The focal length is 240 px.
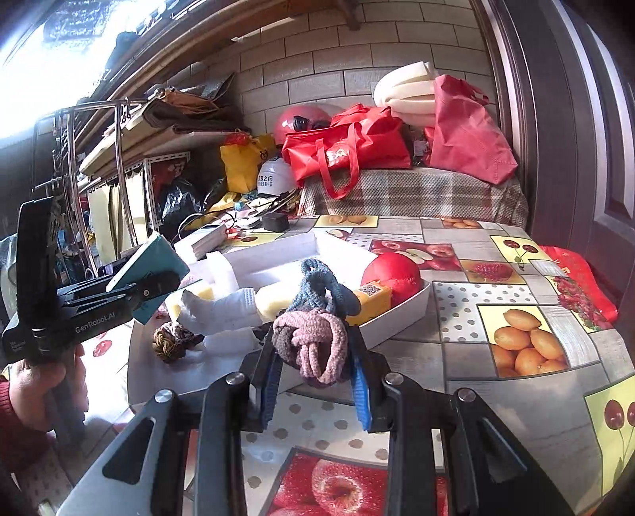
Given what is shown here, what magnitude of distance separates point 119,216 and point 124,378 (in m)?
1.371

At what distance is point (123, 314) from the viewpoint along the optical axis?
4.98 inches

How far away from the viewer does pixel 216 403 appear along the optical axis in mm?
61

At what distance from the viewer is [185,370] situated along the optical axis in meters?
0.202

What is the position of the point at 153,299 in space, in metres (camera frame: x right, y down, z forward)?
(-0.138, 0.026, 0.177)

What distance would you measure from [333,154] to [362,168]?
9.6cm

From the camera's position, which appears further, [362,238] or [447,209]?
[447,209]

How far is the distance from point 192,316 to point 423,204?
666mm

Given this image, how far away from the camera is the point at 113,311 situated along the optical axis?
11.9 cm

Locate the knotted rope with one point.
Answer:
[311, 341]

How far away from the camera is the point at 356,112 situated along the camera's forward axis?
67.2 centimetres

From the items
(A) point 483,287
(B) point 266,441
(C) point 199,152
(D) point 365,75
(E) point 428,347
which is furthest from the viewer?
(C) point 199,152

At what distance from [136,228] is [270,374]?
1.302 metres

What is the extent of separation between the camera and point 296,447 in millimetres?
138

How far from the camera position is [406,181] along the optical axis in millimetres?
651

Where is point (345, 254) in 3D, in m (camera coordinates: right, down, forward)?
(0.047, -0.022, 0.368)

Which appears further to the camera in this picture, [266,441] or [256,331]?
[256,331]

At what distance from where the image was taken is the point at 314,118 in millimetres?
790
